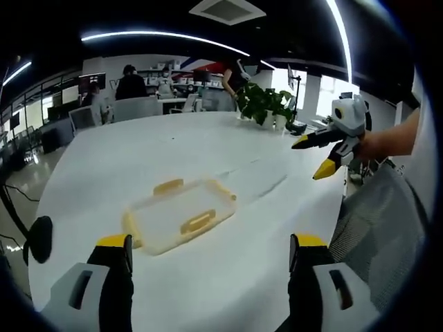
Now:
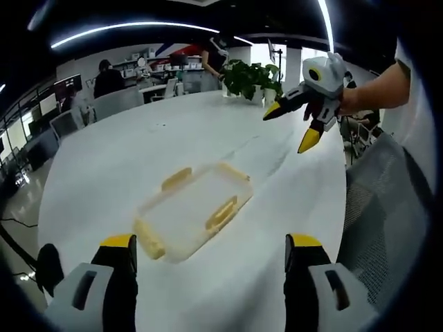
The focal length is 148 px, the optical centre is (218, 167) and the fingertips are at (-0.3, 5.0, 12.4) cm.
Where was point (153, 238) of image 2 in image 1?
[135, 232]
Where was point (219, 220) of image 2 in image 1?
[193, 228]
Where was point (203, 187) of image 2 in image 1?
[190, 198]
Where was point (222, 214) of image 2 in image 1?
[196, 222]
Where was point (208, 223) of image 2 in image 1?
[182, 228]
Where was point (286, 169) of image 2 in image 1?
[277, 194]
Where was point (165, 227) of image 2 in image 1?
[148, 225]
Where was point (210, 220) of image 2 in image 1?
[185, 226]
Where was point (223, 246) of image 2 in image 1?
[193, 252]
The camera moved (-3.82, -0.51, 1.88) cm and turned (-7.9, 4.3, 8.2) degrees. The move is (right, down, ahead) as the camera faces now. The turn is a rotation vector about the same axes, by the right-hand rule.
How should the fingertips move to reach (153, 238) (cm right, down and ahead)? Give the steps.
Match in image 1: (135, 232)
Lens distortion: too large to triangulate
Estimated depth ≈ 16.6 cm
Right of the camera ≈ -8.6 cm
Down from the camera ≈ 9.5 cm
From the fingertips = (right, down, depth) - fingertips = (-8.6, 9.5, 16.6) - (-0.3, 5.0, 12.4) = (-8.3, 4.5, 4.2) cm
Between the fingers? no
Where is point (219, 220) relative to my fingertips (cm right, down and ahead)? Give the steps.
Match in image 1: (193, 228)
Lens distortion: small
With the camera's turn undone = (193, 228) rotated by (7.9, -4.3, -8.2) degrees = (190, 210)
Disparity in x = 190 - 219 = -29 px
Pixels from centre = 190 - 218 = -28 px
Depth = (focal length × move right - pixels from centre × move ahead) / disparity = (148 × (-3.82) - (-28) × 1.88) / (-29) = (-565.36 - (-52.64)) / (-29) = -512.72 / (-29) = 17.7 cm
Right of the camera ≈ 0.1 cm
Down from the camera ≈ 6.6 cm
From the fingertips = (right, down, depth) - fingertips = (0.1, 6.6, 17.7) - (-0.3, 5.0, 12.4) = (0.4, 1.6, 5.3) cm
Between the fingers? no
